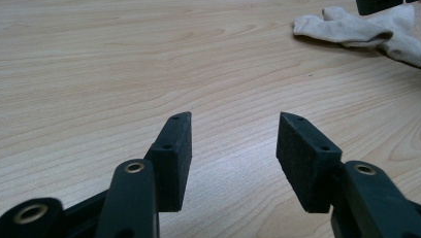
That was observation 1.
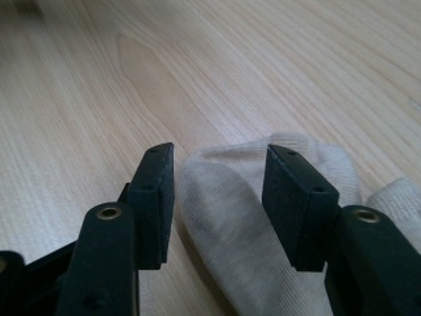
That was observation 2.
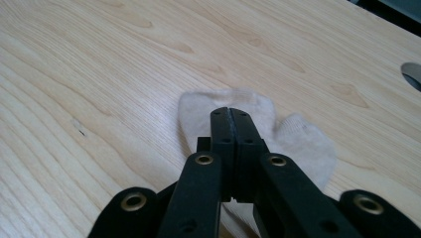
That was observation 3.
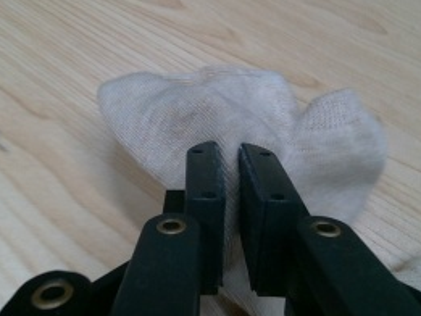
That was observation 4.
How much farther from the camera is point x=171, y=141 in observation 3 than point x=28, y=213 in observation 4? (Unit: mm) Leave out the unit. 23
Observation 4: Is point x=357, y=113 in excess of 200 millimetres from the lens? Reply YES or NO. NO
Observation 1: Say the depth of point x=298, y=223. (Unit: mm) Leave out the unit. 133
